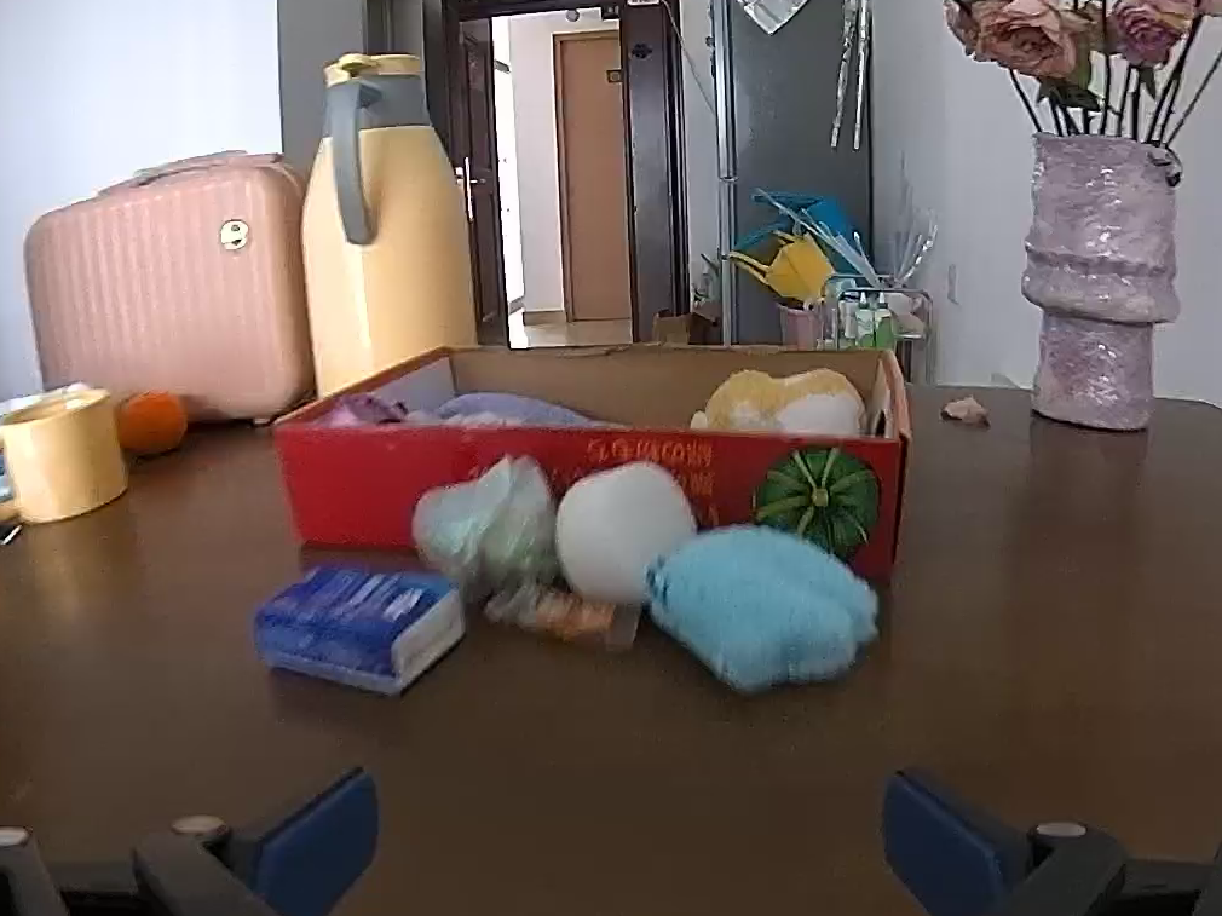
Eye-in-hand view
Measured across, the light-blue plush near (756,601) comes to 82 mm.
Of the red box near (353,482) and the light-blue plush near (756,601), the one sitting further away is the red box.
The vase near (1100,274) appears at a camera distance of 618 mm.
